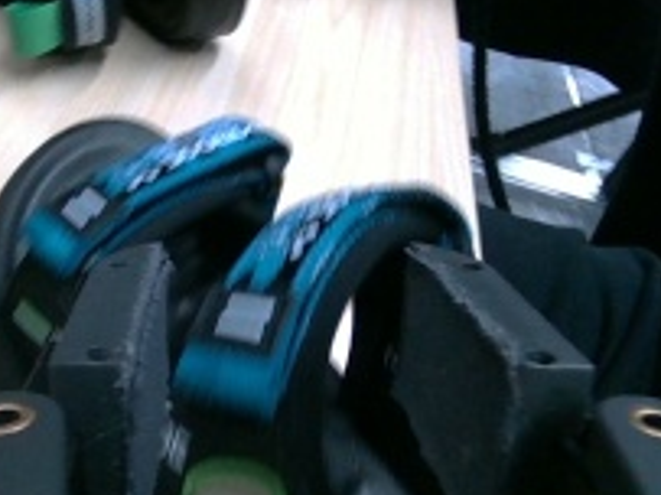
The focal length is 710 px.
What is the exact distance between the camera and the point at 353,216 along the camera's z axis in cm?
11.1

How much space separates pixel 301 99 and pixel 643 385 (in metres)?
0.193

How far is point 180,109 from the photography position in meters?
0.279

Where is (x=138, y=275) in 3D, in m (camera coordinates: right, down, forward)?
(-0.025, 0.004, 0.090)

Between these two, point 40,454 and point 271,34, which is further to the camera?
point 271,34

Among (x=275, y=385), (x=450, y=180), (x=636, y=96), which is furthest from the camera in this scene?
(x=636, y=96)

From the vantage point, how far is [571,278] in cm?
36.9

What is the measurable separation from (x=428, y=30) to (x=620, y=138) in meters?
1.549

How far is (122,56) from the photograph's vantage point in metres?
0.291

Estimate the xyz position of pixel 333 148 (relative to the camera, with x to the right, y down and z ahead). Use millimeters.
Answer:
(0, -41, 293)

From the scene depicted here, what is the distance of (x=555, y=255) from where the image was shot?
0.379 metres

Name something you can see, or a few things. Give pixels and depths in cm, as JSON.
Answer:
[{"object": "table", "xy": [291, 70], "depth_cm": 32.5}]

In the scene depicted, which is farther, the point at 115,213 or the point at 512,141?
the point at 512,141

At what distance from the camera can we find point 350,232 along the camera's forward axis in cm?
10.8

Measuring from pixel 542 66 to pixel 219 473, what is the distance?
6.267ft

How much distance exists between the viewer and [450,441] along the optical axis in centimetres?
9.0

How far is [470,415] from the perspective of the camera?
3.33 inches

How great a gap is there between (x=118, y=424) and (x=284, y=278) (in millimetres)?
37
